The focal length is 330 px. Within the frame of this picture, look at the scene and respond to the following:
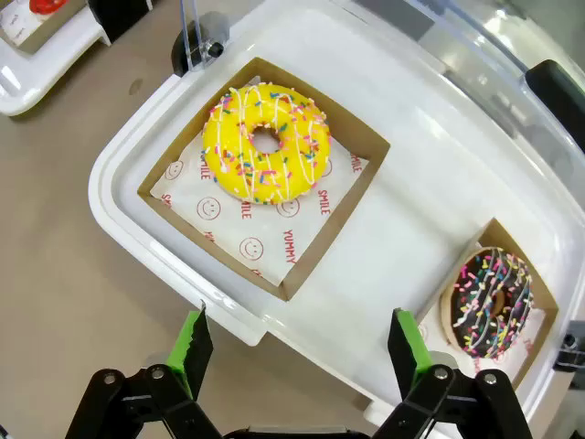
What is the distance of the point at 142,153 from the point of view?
0.232 metres

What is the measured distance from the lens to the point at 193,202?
9.45 inches

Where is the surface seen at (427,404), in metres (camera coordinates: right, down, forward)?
(0.037, 0.048, 0.076)

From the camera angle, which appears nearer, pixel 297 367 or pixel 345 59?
pixel 297 367

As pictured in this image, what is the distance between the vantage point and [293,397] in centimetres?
23.6

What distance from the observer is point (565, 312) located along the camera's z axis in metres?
0.259

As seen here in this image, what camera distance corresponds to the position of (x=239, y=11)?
0.231m

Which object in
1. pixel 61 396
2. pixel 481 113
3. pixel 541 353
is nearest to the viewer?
pixel 61 396

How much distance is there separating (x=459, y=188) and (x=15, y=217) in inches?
16.10

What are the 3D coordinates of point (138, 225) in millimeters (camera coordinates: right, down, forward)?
(-113, -1, 224)

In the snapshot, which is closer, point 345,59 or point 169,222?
point 169,222

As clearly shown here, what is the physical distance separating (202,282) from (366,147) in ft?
0.523

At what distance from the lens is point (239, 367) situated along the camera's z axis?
0.235m

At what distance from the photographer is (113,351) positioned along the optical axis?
0.223 m

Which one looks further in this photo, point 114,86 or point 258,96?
point 114,86

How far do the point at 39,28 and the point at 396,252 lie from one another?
1.364ft

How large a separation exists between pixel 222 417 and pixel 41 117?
1.040ft

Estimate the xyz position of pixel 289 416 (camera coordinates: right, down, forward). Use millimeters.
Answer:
(-3, 150, 233)

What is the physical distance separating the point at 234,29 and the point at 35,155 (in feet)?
0.707

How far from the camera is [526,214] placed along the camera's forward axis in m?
0.288

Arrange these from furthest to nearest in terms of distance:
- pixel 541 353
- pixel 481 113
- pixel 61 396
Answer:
pixel 481 113
pixel 541 353
pixel 61 396

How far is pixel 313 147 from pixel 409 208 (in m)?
0.099

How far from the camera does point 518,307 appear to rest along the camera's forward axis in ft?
0.744
